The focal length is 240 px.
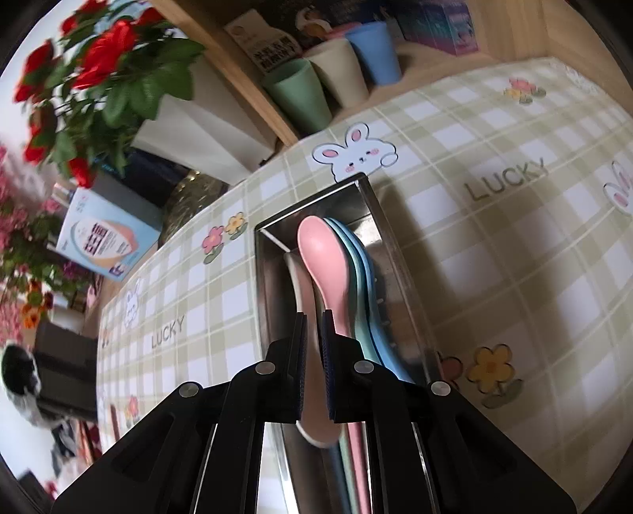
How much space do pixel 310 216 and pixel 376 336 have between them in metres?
0.096

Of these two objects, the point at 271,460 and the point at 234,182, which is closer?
the point at 271,460

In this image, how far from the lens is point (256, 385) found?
67mm

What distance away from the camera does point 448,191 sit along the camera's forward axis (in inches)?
6.59

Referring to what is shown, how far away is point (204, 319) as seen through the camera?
243mm

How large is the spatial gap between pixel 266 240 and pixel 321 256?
0.049 meters

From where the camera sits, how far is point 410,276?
120 mm

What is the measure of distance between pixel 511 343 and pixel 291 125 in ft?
1.049

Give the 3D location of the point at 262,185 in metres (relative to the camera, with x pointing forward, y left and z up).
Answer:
(0.290, 0.062, 0.096)

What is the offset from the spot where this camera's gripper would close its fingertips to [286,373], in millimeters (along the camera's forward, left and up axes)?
(-53, 10, -1)

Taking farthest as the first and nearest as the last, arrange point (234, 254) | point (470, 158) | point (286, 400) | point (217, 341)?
point (234, 254) → point (217, 341) → point (470, 158) → point (286, 400)

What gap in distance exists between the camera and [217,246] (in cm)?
28.5

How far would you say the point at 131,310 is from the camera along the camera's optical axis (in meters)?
0.367

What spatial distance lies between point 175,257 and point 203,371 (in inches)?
7.82

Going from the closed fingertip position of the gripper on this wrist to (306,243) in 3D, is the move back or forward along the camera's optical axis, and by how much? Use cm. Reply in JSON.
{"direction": "forward", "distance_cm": 4.7}

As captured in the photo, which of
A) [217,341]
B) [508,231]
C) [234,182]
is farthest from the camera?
[234,182]

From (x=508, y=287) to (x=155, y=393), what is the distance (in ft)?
1.282

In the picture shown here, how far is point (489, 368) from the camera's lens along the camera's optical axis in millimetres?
107

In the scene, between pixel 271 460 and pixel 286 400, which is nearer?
pixel 286 400

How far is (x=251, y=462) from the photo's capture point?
41 mm

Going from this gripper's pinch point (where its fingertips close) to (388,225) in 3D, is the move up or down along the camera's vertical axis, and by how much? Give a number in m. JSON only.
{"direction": "up", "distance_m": 0.058}

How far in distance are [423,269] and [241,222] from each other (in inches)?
8.30

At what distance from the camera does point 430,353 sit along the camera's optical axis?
99 mm

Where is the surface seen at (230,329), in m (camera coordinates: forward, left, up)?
(0.219, 0.078, -0.064)

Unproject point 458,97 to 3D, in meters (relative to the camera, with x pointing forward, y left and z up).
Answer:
(0.200, -0.173, 0.195)

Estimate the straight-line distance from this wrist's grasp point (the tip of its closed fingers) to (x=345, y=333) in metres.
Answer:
0.023

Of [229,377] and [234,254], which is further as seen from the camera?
[234,254]
